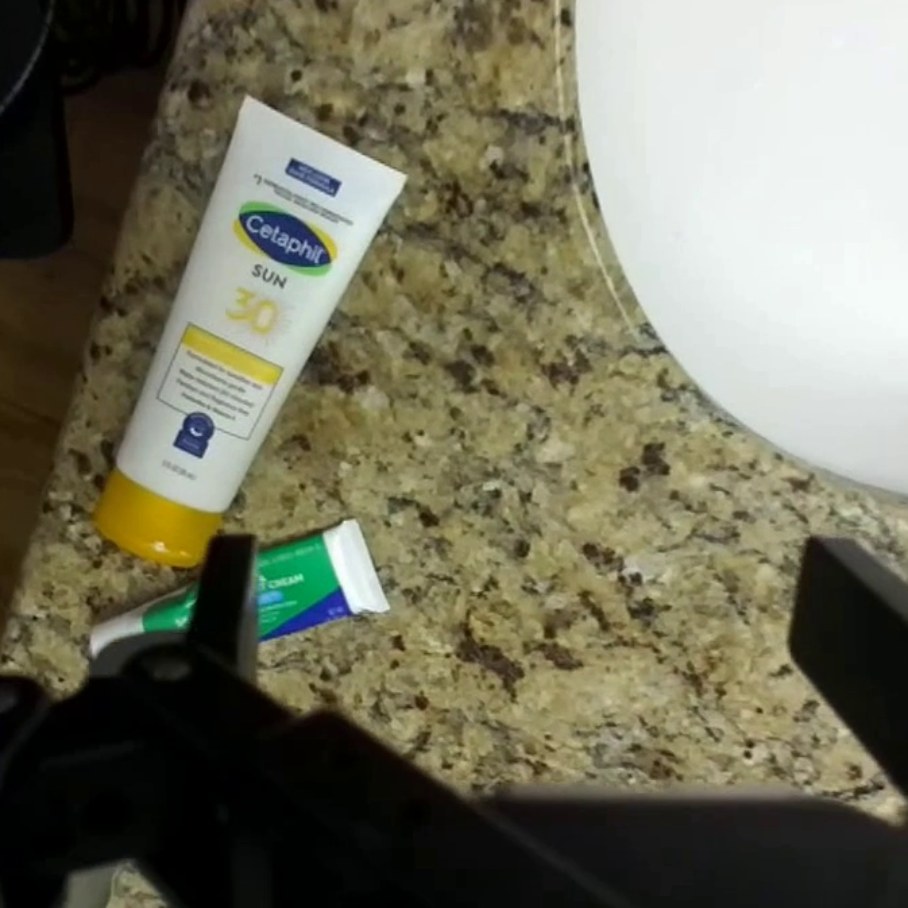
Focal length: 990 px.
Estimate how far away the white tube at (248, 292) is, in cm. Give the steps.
Physical span: about 16.5 cm
Opposite edges: (120, 550), (327, 136)
Span in the image = sqrt((327 - 120)^2 + (550 - 136)^2) = 463 px
Depth = focal length * physical span / span in the image = 990 * 16.5 / 463 = 35.3 cm
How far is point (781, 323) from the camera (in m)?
0.339
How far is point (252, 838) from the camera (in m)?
0.094
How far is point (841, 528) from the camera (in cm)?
35.4
